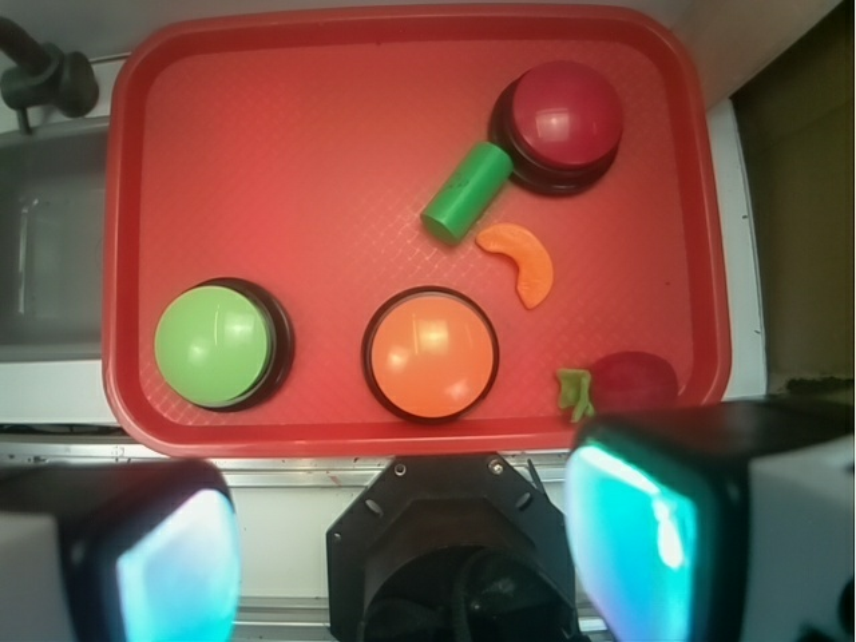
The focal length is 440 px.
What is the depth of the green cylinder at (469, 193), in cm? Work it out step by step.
Physical size ~ 3.0 cm
Edges: (450, 178), (487, 207)
Apparent size = sqrt((487 - 450)**2 + (207 - 178)**2) = 47 px
Distance = focal length * physical size / apparent size = 440 * 3.0 / 47 = 28.1 cm
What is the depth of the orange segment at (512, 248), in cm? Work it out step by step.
Physical size ~ 5.7 cm
Edges: (494, 223), (547, 294)
Apparent size = sqrt((547 - 494)**2 + (294 - 223)**2) = 89 px
Distance = focal length * physical size / apparent size = 440 * 5.7 / 89 = 28.2 cm
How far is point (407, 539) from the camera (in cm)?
23.3
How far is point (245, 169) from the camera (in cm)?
30.5
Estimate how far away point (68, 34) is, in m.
0.295
